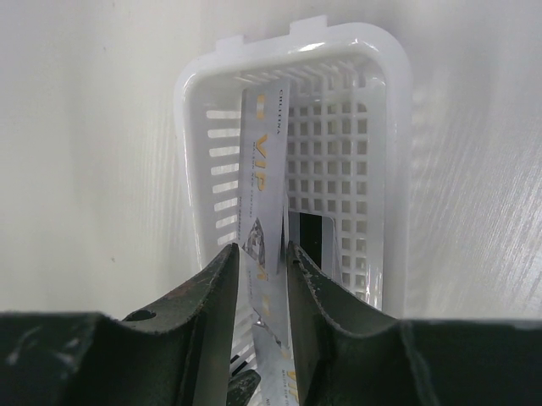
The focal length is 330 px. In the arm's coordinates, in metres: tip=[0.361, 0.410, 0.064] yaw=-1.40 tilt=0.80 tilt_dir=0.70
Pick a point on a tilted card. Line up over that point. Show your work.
Tilted card: at (264, 182)
Where the gripper would land: (262, 250)
Gap right in the picture ≈ 0.001 m
Gap up in the picture ≈ 0.031 m
Picture right, in the arm's axes = (cos(yaw), sin(yaw)) = (cos(-1.40), sin(-1.40)) = (0.170, -0.985)
Picture up, in the arm's axes = (-sin(yaw), cos(yaw)) = (0.985, 0.170)
Move = gap right × picture right + gap up × picture up = 0.001 × (0.170, -0.985) + 0.031 × (0.985, 0.170) = (0.031, 0.004) m
New position = tip + move = (0.361, 0.410) + (0.031, 0.004) = (0.392, 0.414) m
Distance to move = √(0.031² + 0.004²) = 0.031 m
Lined up already (within 0.02 m)? 0.031 ≥ 0.02, so no
